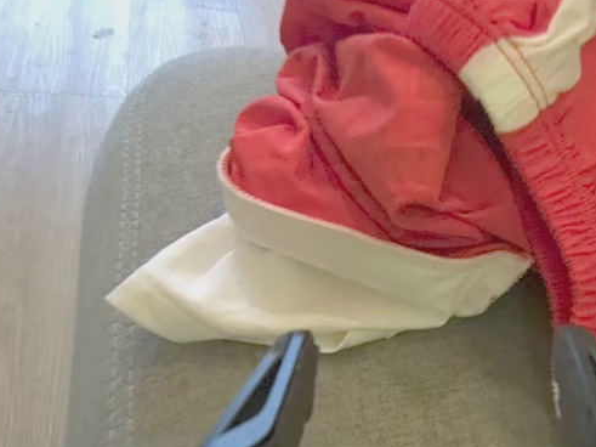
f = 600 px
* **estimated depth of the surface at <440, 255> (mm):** 190
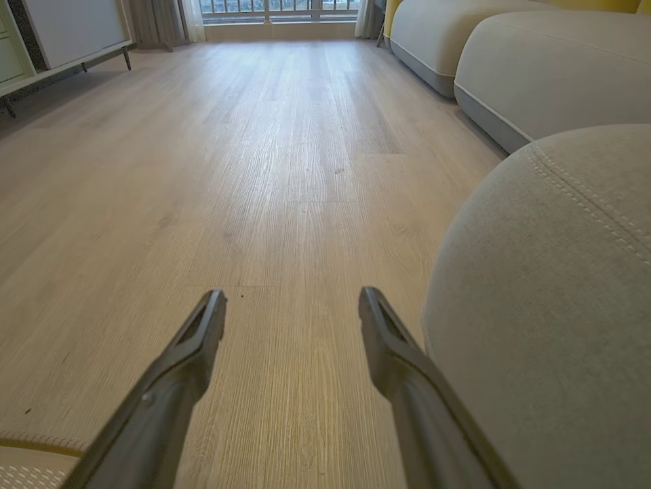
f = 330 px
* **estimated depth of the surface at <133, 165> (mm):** 1015
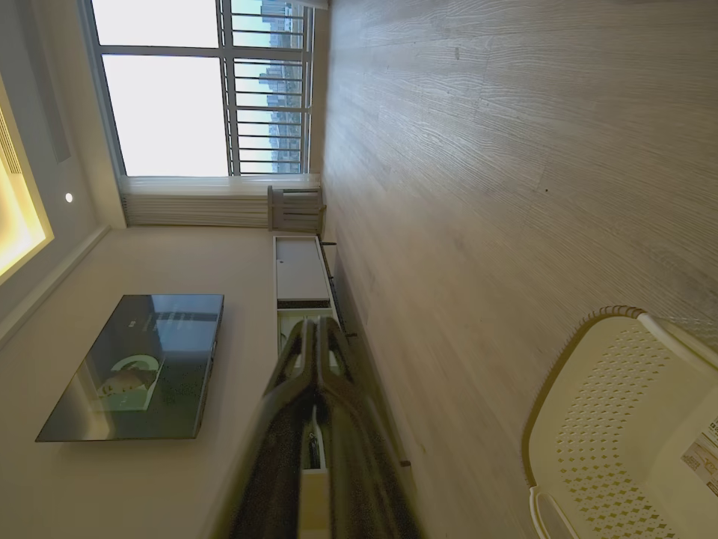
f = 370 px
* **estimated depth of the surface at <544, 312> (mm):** 738
